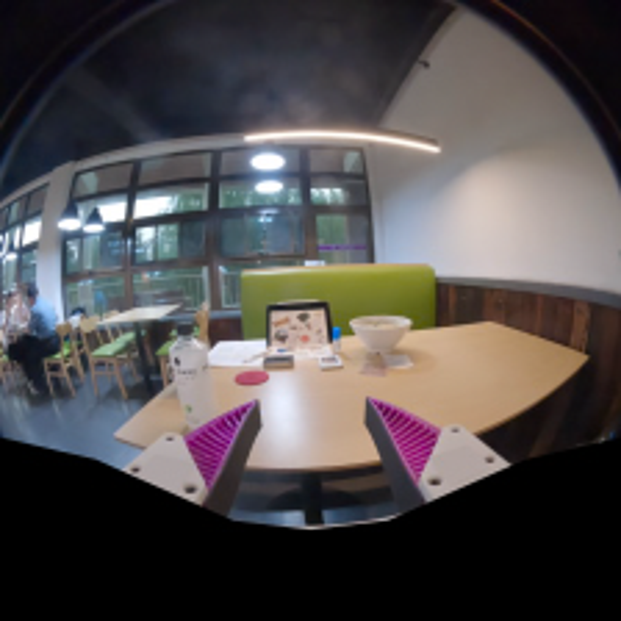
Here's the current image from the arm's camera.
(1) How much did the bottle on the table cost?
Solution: The photo can't show its price.
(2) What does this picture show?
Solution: A two-fingered gripper faces a wooden table with a bowl, a bottle, papers and other small items on it, in a dining area with large windows and more tables and chairs.
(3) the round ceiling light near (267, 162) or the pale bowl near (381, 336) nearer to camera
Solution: The pale bowl.
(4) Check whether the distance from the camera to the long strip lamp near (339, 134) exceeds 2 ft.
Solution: Yes.
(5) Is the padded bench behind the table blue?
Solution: No, it's green.
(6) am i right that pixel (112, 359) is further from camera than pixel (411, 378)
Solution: Yes.
